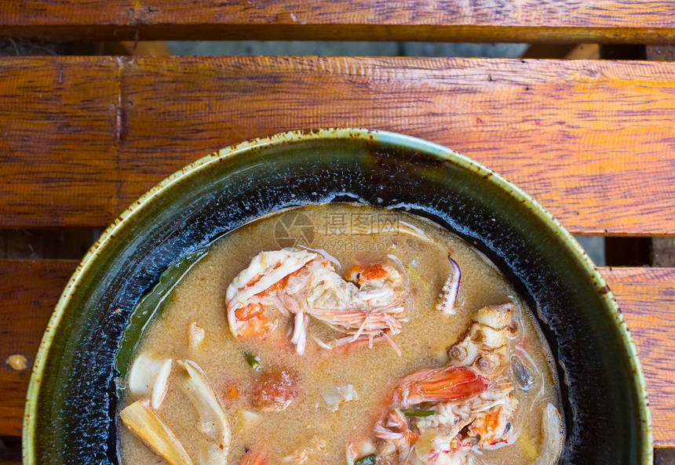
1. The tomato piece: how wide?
around 1.4 cm
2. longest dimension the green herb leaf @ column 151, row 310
around 5.4 cm
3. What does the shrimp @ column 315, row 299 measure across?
around 3.2 cm
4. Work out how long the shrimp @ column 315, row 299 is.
around 5.6 cm
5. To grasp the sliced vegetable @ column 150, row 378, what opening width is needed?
around 1.3 cm
